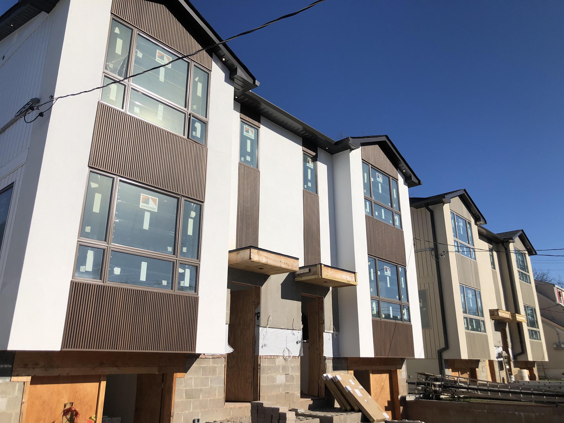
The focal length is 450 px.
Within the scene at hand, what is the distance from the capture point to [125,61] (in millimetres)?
9789

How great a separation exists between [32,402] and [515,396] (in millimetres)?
15471

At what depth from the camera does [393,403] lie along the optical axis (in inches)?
626

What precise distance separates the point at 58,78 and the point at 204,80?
3.86 metres

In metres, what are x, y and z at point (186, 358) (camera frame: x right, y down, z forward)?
(-2.12, 3.24, 9.94)

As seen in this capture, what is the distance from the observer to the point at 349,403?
12781mm

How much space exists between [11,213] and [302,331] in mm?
11272

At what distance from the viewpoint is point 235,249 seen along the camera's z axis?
11.7 metres

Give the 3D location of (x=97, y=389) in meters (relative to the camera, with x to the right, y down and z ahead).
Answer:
(-3.46, 3.34, 8.42)

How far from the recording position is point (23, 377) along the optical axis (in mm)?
7398

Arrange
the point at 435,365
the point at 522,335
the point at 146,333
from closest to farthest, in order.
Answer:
the point at 146,333, the point at 435,365, the point at 522,335

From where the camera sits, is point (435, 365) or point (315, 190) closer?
point (315, 190)

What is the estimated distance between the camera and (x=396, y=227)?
17.7 metres

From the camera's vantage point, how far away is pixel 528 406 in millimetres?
14203

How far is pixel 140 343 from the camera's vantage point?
8492 mm

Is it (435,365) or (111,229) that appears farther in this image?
(435,365)

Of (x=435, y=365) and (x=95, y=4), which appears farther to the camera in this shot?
(x=435, y=365)

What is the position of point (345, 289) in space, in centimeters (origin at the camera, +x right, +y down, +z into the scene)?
(212, 259, 1493)

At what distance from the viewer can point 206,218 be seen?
406 inches

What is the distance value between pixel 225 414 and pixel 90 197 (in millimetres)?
5776

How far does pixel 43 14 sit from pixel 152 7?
239cm

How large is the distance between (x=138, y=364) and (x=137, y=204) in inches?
127

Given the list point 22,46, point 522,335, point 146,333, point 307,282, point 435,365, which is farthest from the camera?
point 522,335
